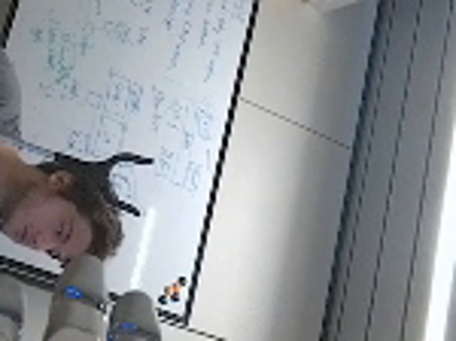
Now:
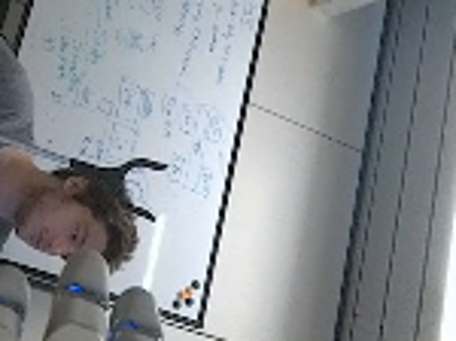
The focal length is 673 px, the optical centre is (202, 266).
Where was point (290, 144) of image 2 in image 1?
[280, 140]
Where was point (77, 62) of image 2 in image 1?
[65, 54]
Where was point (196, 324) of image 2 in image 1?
[184, 320]
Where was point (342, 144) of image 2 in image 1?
[332, 141]
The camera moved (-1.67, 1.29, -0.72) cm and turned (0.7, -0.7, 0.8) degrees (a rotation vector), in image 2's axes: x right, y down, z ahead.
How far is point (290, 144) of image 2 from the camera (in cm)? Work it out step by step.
Match in image 1: (280, 140)
Lens distortion: small, but non-square pixels can throw off triangulation
Estimated depth ≈ 274.6 cm
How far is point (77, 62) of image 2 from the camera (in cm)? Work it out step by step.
Match in image 1: (65, 54)
Lens distortion: small, but non-square pixels can throw off triangulation
Estimated depth ≈ 218.9 cm
